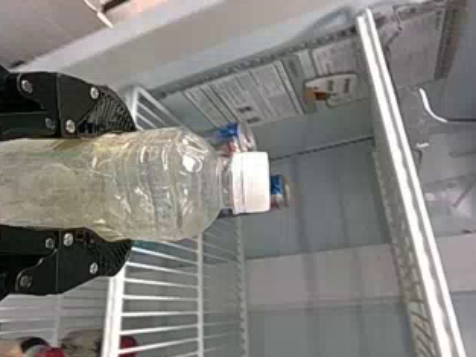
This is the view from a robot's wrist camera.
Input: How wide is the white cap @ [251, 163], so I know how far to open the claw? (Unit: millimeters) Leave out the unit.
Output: 17
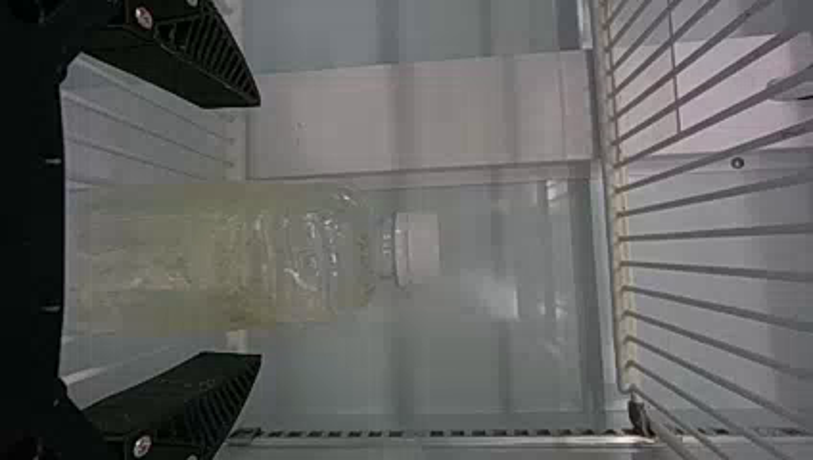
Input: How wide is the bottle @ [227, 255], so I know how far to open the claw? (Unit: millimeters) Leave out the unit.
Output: 57
